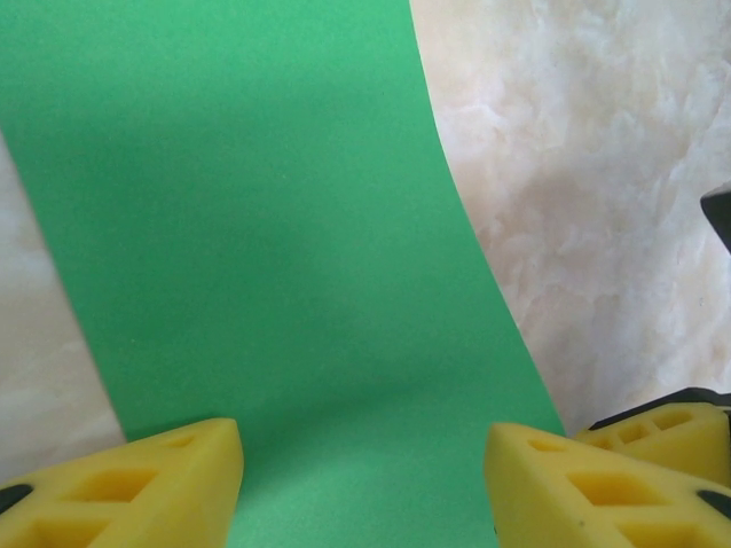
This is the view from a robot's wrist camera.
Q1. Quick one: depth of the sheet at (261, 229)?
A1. 95mm

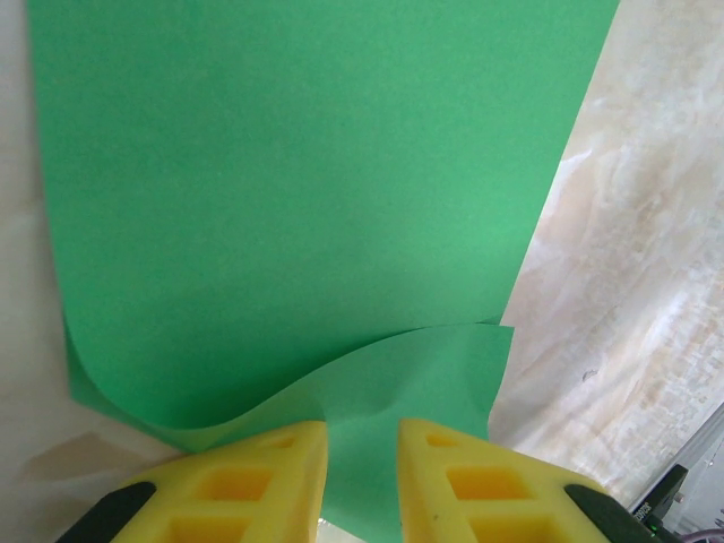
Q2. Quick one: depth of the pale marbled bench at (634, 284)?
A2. 170mm

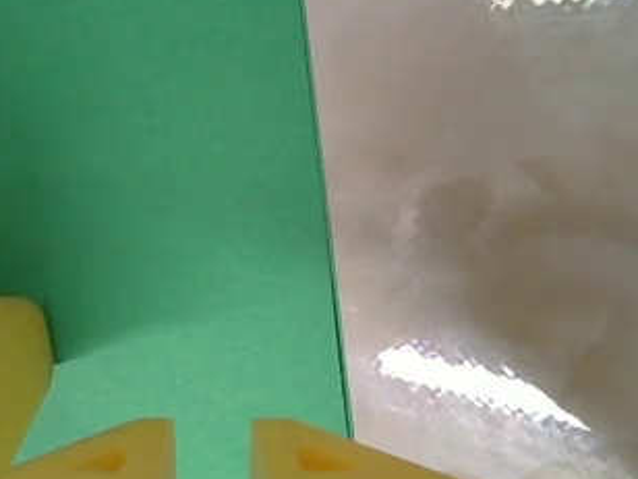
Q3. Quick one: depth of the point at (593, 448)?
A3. 101mm

